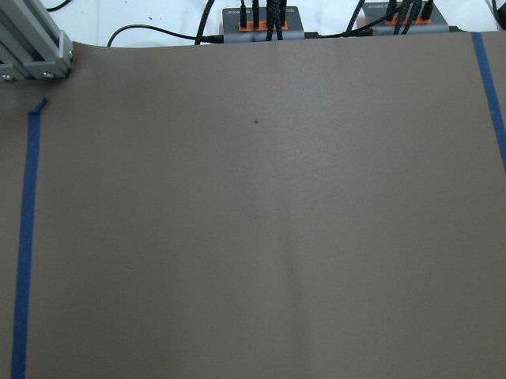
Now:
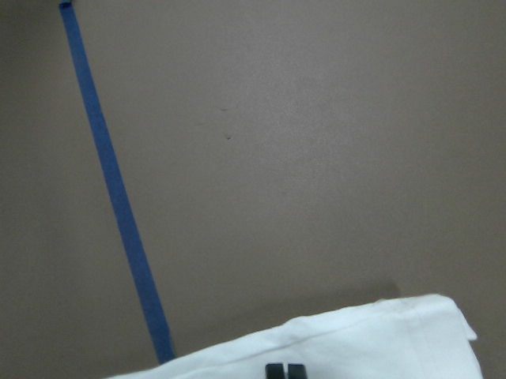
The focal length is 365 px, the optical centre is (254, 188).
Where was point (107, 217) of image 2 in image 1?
[7, 334]
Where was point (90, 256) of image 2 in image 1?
out of view
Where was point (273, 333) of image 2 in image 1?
out of view
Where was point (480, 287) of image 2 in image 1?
out of view
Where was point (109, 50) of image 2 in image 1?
[59, 170]
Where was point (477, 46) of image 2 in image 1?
[360, 274]
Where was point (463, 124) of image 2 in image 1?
[313, 347]
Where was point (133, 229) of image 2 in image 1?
[24, 352]
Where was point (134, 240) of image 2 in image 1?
[21, 362]
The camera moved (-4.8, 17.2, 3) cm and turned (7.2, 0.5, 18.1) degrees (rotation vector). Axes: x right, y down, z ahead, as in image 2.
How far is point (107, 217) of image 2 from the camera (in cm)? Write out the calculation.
In image 1: (7, 334)
Lens distortion: small
Without the rotation = (7, 334) rotated by (-7.2, -0.5, -18.1) degrees = (53, 469)
Shift in y = 469 - 217 = 252 px
Pixels from centre = 469 - 188 = 281 px
Depth = (focal length * move down - pixels from centre * move ahead) / shift = (365 * 17.2 - 281 * 3) / 252 = (6278 - 843) / 252 = 5435 / 252 = 21.6 cm
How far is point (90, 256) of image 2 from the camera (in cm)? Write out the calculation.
In image 1: out of view, so can't triangulate
Depth ~ 20.6 cm
